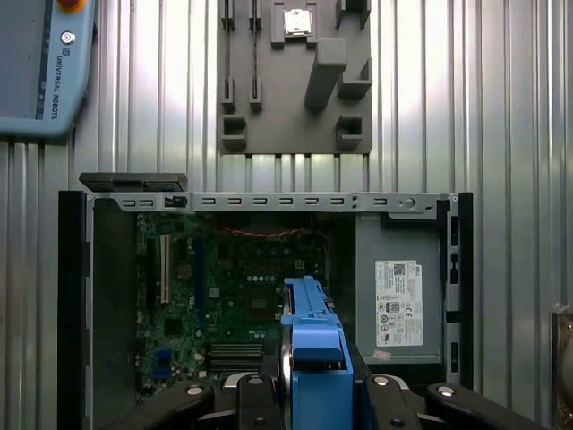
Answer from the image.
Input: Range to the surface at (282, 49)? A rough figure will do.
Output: 0.47m, roughly.
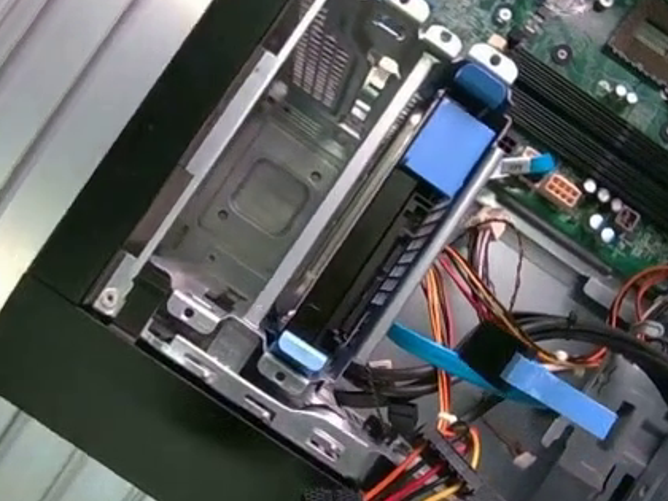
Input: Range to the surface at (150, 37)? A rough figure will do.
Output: 0.36m, roughly.
